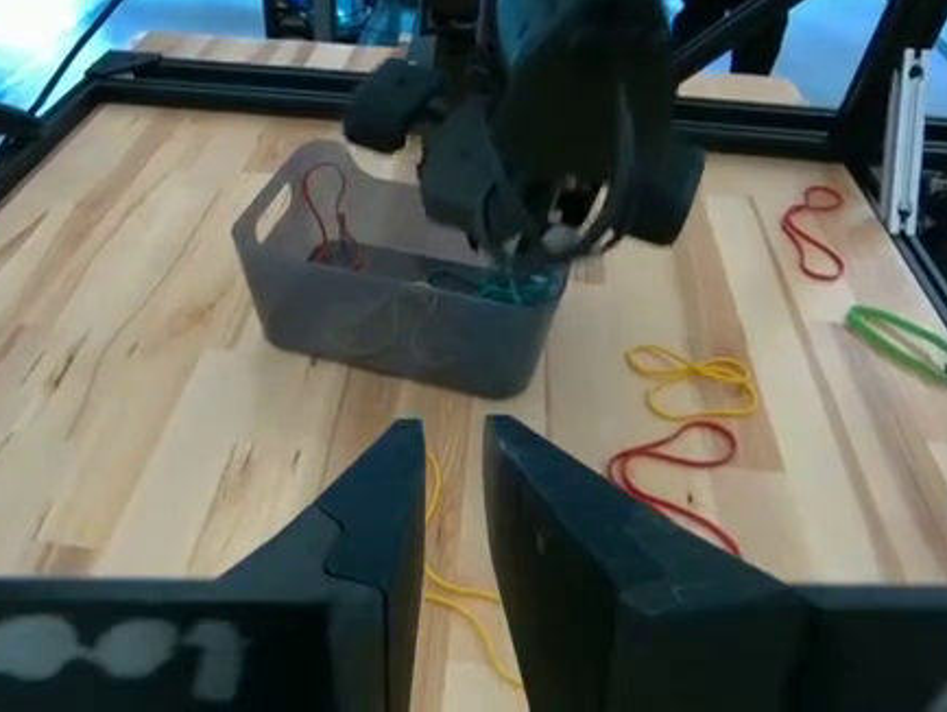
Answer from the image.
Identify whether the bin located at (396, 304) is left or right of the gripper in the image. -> That's left.
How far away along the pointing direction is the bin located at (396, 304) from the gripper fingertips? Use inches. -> About 10.9 inches along the axis.
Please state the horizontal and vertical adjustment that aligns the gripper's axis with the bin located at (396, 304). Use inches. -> Move 0.4 inches left and 2.7 inches down.
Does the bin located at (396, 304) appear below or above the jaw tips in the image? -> The bin located at (396, 304) appears above the jaw tips in the image.
